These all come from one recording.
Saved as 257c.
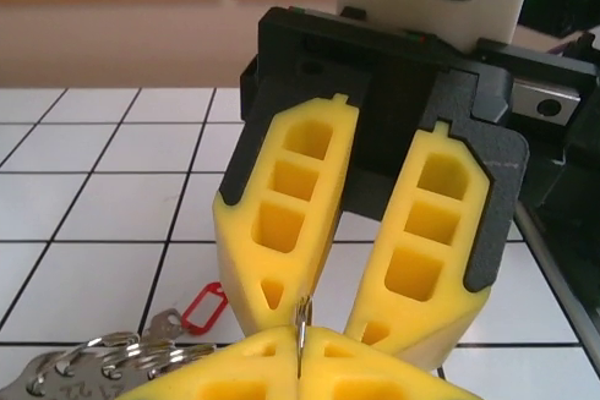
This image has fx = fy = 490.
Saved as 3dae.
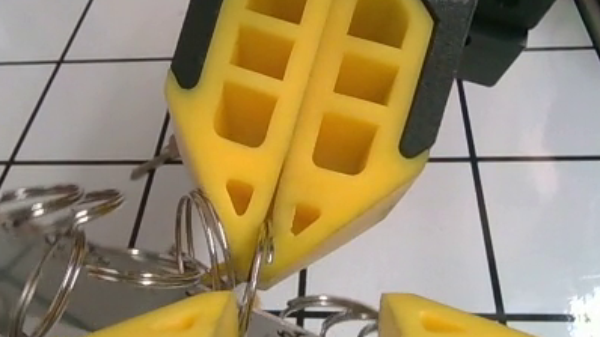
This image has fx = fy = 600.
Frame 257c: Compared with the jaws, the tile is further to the right in the image.
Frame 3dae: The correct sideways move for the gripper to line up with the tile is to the right.
